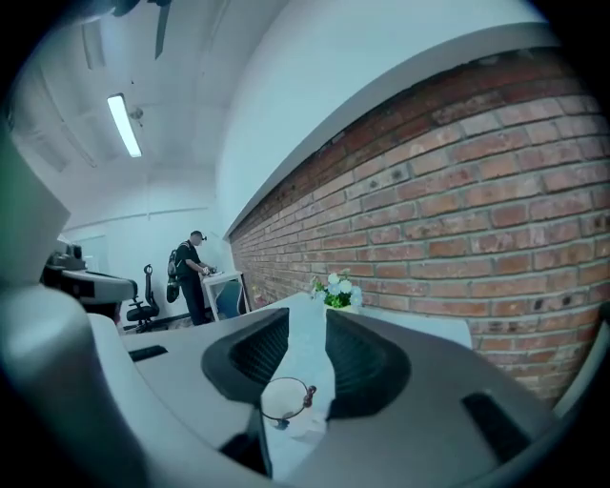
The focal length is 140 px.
Along the camera's viewing axis, how much farther is the surface at (315, 218) than the surface at (298, 372)?
=> Around 401mm, I think.
Quick one: the surface at (324, 237) or the surface at (356, 206), which is farther out from the camera?
=> The surface at (324, 237), by depth.
Hey, which is nearer the camera, the surface at (242, 224) or the surface at (436, 263)?
=> The surface at (436, 263), it seems.
does the surface at (395, 149) exceed 200mm in distance from the camera
=> yes
how far is the surface at (324, 237) from the surface at (298, 372) in real life
=> About 513mm, straight-line.
If you stretched a string from the surface at (315, 218) straight to the surface at (395, 149), how long would it be?
=> I get 432mm.
